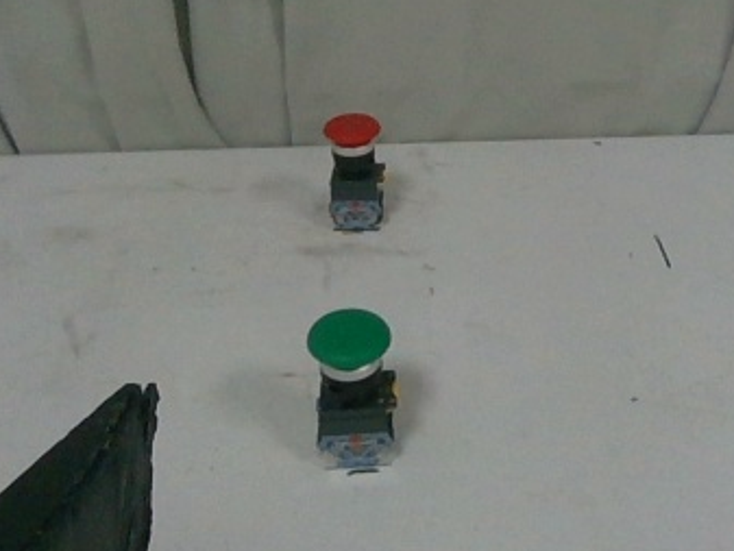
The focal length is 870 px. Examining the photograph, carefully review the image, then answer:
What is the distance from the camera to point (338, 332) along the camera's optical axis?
1.316 ft

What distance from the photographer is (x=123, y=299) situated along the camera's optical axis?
1.823 feet

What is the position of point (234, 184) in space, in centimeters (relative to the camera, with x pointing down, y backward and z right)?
(-7.1, -66.4, -10.1)

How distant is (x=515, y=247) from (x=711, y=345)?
14.3 cm

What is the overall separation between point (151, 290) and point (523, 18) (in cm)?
32.6

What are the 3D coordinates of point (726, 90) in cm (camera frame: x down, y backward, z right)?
(-14.4, -65.4, 28.1)

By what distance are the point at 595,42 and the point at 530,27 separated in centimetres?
5.2

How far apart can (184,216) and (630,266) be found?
313 mm

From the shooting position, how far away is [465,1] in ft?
2.007

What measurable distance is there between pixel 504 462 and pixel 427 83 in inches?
13.10

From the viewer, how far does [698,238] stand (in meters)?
0.578

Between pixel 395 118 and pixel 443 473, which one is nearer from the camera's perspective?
pixel 443 473

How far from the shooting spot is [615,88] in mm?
659

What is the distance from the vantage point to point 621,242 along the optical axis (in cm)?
57.8

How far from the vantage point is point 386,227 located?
0.606 meters

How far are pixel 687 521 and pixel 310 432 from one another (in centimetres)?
18.6

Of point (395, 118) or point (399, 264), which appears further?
point (395, 118)

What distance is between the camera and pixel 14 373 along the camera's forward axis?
1.658ft

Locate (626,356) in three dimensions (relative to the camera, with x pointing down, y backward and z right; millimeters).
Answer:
(45, -490, 146)

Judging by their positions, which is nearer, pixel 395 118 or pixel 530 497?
pixel 530 497

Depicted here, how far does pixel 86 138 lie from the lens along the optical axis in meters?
0.706

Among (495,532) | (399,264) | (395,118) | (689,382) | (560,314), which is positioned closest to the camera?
(495,532)

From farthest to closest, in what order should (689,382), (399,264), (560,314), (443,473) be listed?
(399,264) > (560,314) > (689,382) > (443,473)
